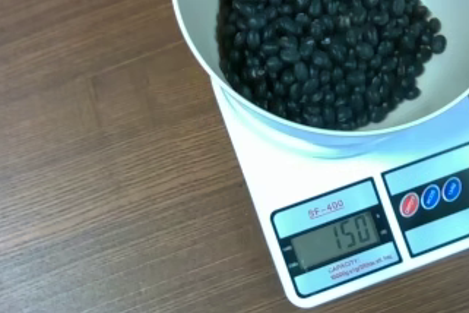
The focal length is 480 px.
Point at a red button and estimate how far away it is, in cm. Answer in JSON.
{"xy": [411, 201], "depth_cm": 29.3}
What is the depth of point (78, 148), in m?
0.315
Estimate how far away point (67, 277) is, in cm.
30.0
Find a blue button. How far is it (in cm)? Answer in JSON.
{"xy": [453, 186], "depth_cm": 29.5}
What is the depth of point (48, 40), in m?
0.328
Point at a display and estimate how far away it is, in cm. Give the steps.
Location: (320, 246)
Endpoints: (297, 254), (374, 226)
Apparent size = √((374 − 297)² + (254 − 226)²) = 82 px
True size ≈ 5.0 cm
Distance from the camera = focal length × true size ÷ apparent size = 480 × 5.0 ÷ 82 = 29.3 cm
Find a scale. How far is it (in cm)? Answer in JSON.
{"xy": [368, 214], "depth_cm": 29.1}
